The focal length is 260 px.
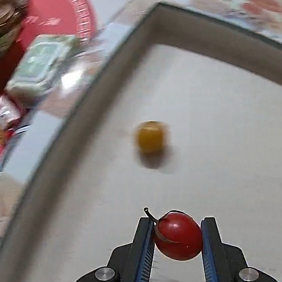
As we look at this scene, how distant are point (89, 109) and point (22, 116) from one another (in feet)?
0.881

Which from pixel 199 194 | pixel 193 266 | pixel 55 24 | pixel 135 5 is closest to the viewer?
pixel 193 266

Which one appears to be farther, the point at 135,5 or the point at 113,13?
the point at 113,13

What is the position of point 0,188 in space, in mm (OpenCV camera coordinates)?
(-121, 38, 193)

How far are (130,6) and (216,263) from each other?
288 mm

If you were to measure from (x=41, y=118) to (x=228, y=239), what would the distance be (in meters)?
0.184

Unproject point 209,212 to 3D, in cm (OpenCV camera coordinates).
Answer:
(4.7, 5.0, 17.0)

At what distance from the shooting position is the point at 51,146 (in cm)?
16.5

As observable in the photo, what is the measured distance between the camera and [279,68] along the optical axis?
0.220 meters

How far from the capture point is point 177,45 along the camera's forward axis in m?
0.244

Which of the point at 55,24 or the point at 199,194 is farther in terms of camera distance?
the point at 55,24

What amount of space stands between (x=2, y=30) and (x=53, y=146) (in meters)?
0.508

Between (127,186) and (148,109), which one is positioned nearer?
(127,186)

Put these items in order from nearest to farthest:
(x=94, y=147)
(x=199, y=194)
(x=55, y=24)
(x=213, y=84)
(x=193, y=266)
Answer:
(x=193, y=266)
(x=199, y=194)
(x=94, y=147)
(x=213, y=84)
(x=55, y=24)

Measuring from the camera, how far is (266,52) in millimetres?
214

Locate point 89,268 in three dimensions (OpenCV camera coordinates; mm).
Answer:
(-38, 85, 157)

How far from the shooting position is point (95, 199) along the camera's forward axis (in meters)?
0.179

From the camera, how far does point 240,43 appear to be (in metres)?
0.223

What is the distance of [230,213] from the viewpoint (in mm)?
169

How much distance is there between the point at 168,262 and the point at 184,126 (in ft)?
0.341

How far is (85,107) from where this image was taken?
0.624ft

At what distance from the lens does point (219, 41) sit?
0.761ft

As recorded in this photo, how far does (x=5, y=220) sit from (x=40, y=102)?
11.2 centimetres
